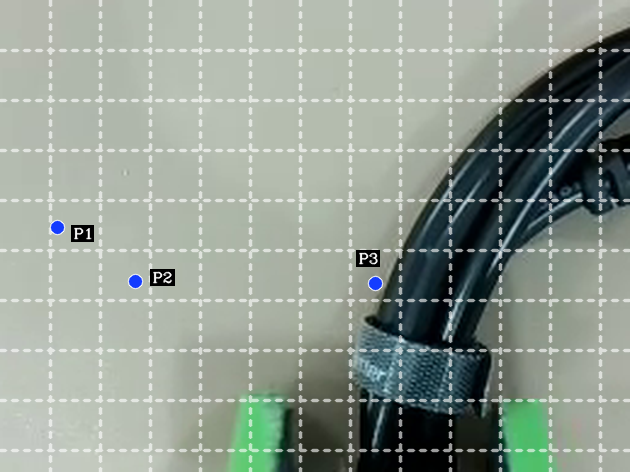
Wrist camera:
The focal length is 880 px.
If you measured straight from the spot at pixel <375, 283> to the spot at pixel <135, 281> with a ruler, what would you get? 0.043 metres
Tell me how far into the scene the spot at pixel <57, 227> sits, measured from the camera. 0.157 metres
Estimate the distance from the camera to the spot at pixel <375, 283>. 0.157 metres
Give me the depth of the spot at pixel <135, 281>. 0.158 metres
